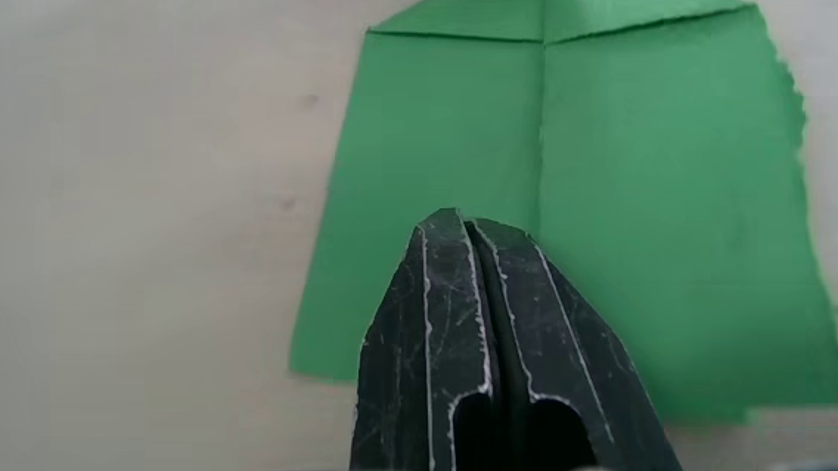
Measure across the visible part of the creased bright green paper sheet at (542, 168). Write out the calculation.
Actual size ≈ 9.2 cm
Endpoints: (322, 212), (804, 116)
Size in the image = sqrt((804 - 322)^2 + (212 - 116)^2) = 491 px
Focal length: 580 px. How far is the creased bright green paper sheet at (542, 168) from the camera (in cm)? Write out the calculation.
Distance from the camera = focal length * actual size / size in the image = 580 * 9.2 / 491 = 10.9 cm
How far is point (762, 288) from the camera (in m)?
0.090
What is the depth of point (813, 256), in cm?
9.2
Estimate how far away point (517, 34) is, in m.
0.129
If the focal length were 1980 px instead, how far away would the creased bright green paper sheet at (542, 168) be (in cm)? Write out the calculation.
Distance from the camera = focal length * actual size / size in the image = 1980 * 9.2 / 491 = 37.1 cm
